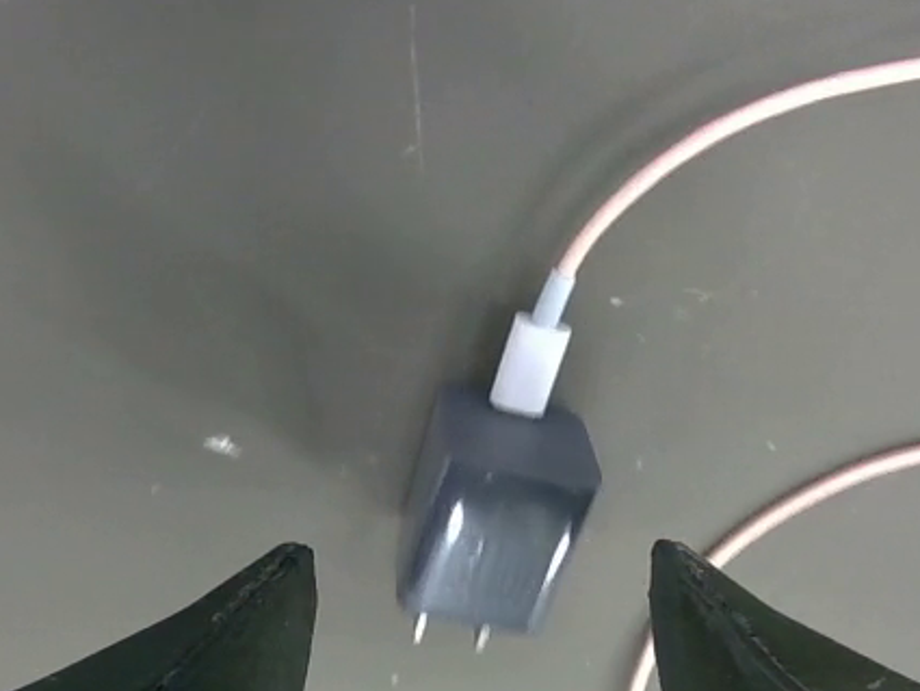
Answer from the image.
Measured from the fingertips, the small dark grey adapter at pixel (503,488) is 2.1 centimeters away.
